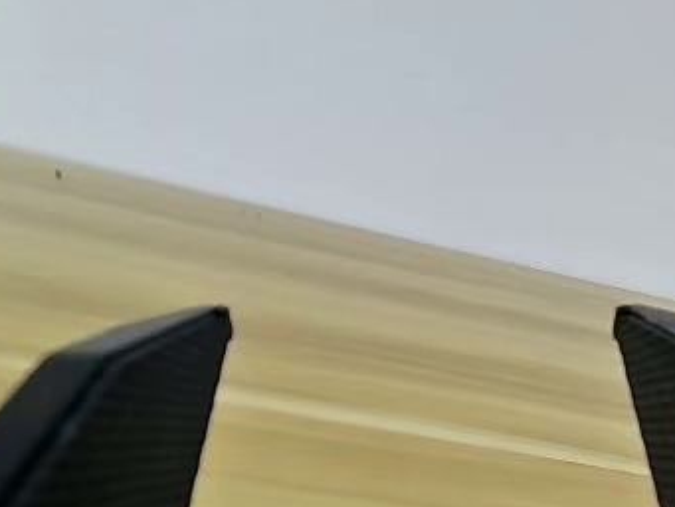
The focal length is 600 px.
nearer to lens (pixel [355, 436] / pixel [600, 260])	pixel [355, 436]
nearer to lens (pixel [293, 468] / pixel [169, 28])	pixel [293, 468]
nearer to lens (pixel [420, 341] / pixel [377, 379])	pixel [377, 379]
